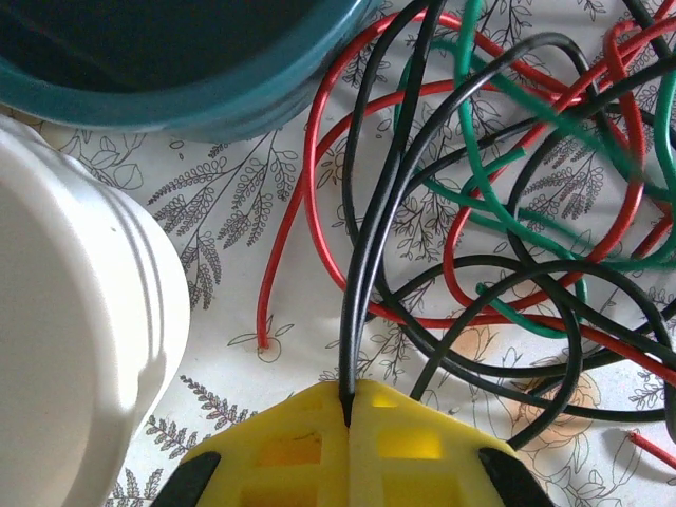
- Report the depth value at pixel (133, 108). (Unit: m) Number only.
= 0.068
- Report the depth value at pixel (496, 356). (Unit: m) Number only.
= 0.137
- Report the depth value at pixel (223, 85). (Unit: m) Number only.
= 0.067
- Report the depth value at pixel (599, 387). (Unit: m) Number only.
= 0.137
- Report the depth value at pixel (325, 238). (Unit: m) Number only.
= 0.135
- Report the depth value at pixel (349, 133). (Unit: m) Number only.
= 0.123
